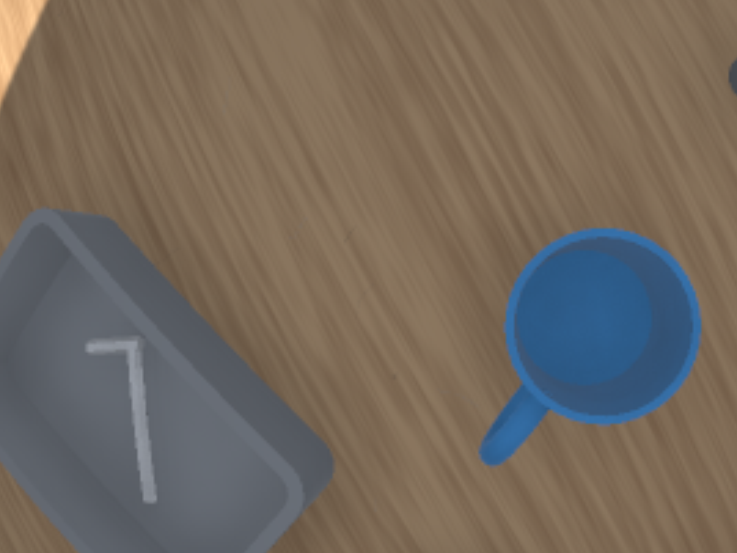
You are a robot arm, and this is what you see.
- depth reading for point x=1, y=394 (centimeters): 35
- depth reading for point x=45, y=491 (centimeters): 32
- depth reading for the mug near x=595, y=334 (centimeters): 30
- depth reading for the hex key near x=138, y=403 (centimeters): 34
